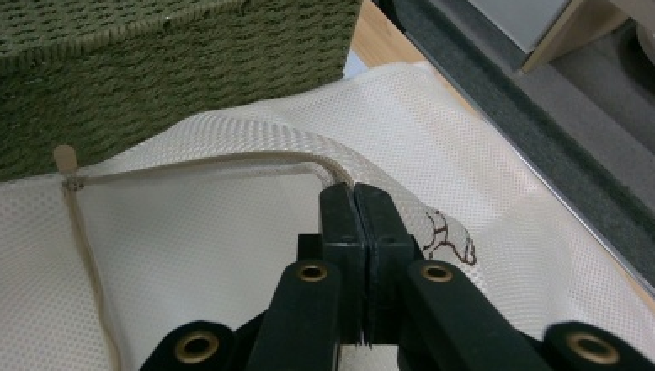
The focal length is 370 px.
**Question:** Is it the case that the spot at <246, 189> lies farther from the camera than the spot at <467, 176>? Answer yes or no.
**Answer:** no

**Question:** Ranking the spot at <388, 130> and the spot at <216, 27> by distance from the camera, which comes out farther?
**Answer:** the spot at <388, 130>

**Question:** The spot at <389, 280> or the spot at <86, 66>, which one's closer?
**Answer:** the spot at <389, 280>

**Question:** Check whether the distance from the camera to the spot at <300, 363> is below 8 centimeters. Answer yes or no.
**Answer:** yes

